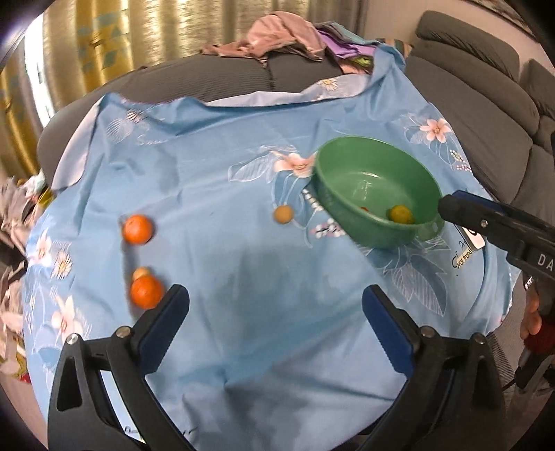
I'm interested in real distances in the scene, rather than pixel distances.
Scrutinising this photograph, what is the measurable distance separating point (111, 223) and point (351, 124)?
2.030ft

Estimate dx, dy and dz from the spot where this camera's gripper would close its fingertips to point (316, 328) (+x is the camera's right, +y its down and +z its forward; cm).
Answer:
(3.9, 6.8, 6.6)

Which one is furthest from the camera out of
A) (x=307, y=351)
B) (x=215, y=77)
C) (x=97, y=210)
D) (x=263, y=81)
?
(x=263, y=81)

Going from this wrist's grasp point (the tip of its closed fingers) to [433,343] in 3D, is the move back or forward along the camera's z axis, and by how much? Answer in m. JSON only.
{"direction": "back", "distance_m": 0.077}

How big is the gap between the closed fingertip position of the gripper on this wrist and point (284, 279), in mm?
126

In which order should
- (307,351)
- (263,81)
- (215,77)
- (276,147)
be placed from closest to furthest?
(307,351)
(276,147)
(215,77)
(263,81)

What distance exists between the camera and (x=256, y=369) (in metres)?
0.159

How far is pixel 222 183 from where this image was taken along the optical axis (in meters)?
0.332

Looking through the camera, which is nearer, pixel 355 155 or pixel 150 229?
pixel 150 229

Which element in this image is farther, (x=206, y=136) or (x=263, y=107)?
(x=263, y=107)

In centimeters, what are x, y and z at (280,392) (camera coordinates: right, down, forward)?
(0.2, 14.9, 14.9)

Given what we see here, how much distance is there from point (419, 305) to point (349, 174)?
249 millimetres

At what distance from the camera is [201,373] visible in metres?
0.172

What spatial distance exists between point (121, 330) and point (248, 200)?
0.933ft

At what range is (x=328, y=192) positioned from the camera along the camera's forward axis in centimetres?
25.1

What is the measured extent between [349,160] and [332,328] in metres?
0.283

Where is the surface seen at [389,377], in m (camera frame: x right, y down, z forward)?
(0.124, 0.168, 0.168)

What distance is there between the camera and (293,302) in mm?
233

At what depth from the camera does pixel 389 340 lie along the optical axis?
73 millimetres

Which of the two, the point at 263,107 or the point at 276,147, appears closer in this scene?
the point at 276,147

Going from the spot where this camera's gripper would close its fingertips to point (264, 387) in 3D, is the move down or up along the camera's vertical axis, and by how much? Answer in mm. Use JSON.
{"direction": "down", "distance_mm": 108}

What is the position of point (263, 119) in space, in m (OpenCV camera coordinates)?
(-0.039, -0.288, 0.518)

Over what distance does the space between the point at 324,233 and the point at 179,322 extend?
0.212 m

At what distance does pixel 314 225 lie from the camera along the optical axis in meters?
0.281

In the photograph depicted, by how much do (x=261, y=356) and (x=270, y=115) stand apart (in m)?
0.568

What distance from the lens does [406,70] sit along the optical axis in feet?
1.868

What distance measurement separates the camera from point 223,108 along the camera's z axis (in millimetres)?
499
